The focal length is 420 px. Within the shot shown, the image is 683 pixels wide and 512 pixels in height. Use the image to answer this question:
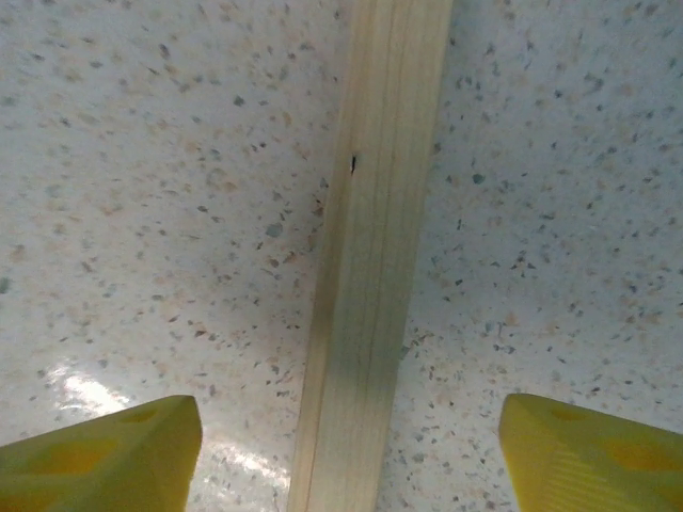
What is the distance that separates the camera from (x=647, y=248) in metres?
0.127

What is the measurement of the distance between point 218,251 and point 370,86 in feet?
0.211

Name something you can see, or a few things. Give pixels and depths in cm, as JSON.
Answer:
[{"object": "speckled beige tabletop", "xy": [75, 389], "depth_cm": 13.1}]

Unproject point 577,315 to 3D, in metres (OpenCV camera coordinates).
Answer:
(0.073, 0.017, 0.129)

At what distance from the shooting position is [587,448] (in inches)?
2.58

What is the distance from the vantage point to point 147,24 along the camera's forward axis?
0.120 m

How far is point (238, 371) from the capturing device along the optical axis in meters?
0.130

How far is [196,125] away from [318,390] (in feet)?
0.277

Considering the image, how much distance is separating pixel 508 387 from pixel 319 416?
0.202 feet

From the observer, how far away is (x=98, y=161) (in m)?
0.124

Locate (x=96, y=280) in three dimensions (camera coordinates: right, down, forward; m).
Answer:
(-0.076, 0.006, 0.127)

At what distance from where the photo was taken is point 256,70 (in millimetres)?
121

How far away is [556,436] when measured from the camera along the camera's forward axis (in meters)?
0.070

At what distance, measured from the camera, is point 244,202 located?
0.410 ft

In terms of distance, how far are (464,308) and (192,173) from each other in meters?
0.092
